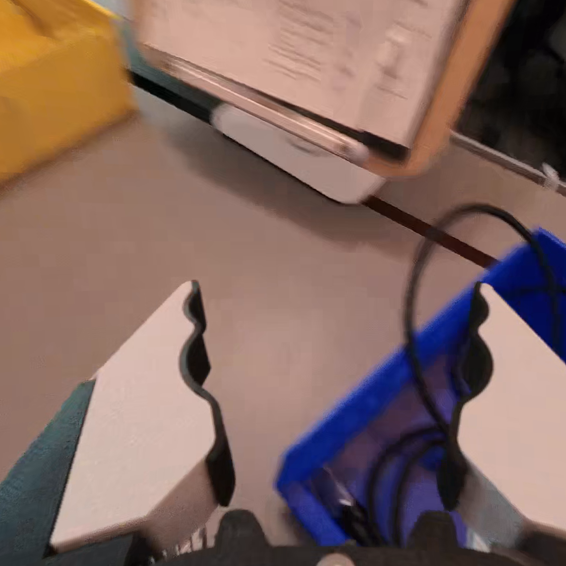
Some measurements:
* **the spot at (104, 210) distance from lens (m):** 0.45
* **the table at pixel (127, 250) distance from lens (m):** 0.42
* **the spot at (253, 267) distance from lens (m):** 0.41
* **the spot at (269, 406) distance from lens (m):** 0.33
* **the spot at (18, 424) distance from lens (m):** 0.33
